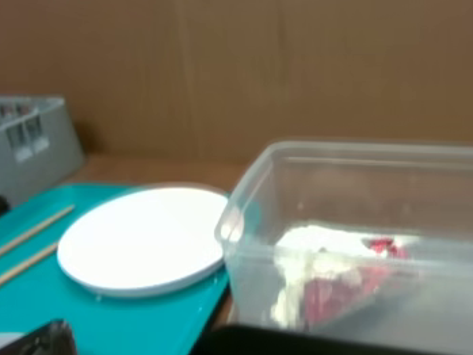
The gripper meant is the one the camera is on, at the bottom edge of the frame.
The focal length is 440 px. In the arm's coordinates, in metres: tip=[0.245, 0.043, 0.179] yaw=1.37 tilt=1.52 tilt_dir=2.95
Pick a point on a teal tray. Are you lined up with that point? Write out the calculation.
Teal tray: pixel (136, 333)
Where the gripper would land if lowered straight down: below the picture
Error right in the picture ≈ -0.131 m
Error up in the picture ≈ 0.192 m
Picture right, in the arm's axes = (cos(yaw), sin(yaw)) = (cos(1.37), sin(1.37)) = (0.199, 0.980)
Picture up, in the arm's axes = (-sin(yaw), cos(yaw)) = (-0.980, 0.199)
Move = error right * picture right + error up * picture up = -0.131 * (0.199, 0.980) + 0.192 * (-0.980, 0.199) = (-0.214, -0.090) m
New position = tip + move = (0.245, 0.043) + (-0.214, -0.090) = (0.031, -0.047) m
Length of the move = sqrt((-0.214)^2 + (-0.090)^2) = 0.232 m
Lined up (within 0.02 m)? 0.232 >= 0.02, so no
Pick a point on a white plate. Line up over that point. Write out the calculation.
White plate: pixel (140, 247)
Where the gripper would land if lowered straight down: below the picture
Error right in the picture ≈ -0.161 m
Error up in the picture ≈ 0.307 m
Picture right, in the arm's axes = (cos(yaw), sin(yaw)) = (cos(1.37), sin(1.37)) = (0.199, 0.980)
Picture up, in the arm's axes = (-sin(yaw), cos(yaw)) = (-0.980, 0.199)
Move = error right * picture right + error up * picture up = -0.161 * (0.199, 0.980) + 0.307 * (-0.980, 0.199) = (-0.333, -0.097) m
New position = tip + move = (0.245, 0.043) + (-0.333, -0.097) = (-0.088, -0.054) m
Length of the move = sqrt((-0.333)^2 + (-0.097)^2) = 0.347 m
Lined up to begin with (within 0.02 m)? 0.347 >= 0.02, so no
